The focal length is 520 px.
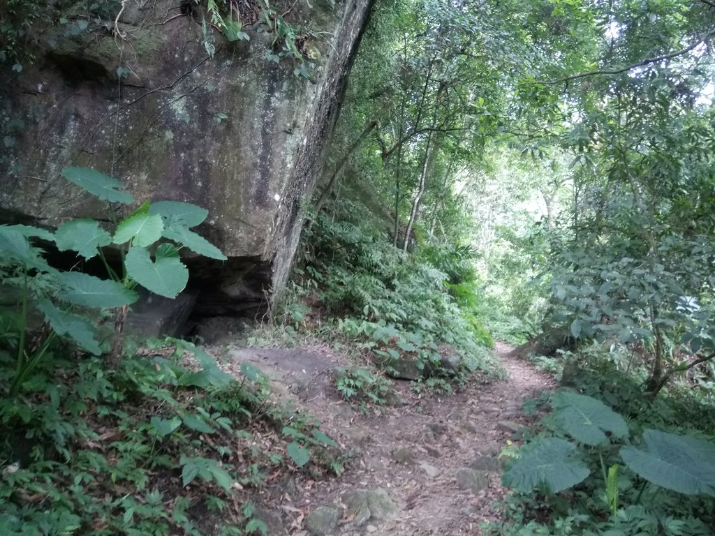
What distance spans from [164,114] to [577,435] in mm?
4569

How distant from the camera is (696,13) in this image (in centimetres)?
607

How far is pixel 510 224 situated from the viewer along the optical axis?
18047 millimetres

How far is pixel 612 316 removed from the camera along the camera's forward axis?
4555 millimetres

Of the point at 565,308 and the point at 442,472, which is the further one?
the point at 565,308

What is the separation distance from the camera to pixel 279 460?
12.6 ft

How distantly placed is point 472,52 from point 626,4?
317 cm

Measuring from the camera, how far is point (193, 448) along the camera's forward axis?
349 centimetres

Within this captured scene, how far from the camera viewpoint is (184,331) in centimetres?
584

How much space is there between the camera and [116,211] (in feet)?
15.9

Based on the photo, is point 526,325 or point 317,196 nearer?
point 317,196

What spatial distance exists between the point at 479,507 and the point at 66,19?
5.58 m

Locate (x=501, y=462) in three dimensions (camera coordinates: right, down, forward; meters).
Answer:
(1.29, 1.73, 4.61)

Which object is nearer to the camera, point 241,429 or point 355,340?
point 241,429

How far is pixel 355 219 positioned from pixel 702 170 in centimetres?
515

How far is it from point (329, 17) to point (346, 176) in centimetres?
375

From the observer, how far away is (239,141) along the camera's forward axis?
209 inches

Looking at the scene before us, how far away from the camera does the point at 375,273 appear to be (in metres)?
8.54

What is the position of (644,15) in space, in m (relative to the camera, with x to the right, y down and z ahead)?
(3.22, -2.84, 5.79)

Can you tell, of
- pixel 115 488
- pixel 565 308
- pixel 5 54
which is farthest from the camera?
pixel 565 308

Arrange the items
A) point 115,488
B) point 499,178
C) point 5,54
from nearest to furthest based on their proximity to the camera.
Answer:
point 115,488
point 5,54
point 499,178

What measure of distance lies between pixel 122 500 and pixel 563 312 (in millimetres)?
3878

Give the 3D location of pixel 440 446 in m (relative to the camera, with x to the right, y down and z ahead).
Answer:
(0.85, 1.84, 5.33)
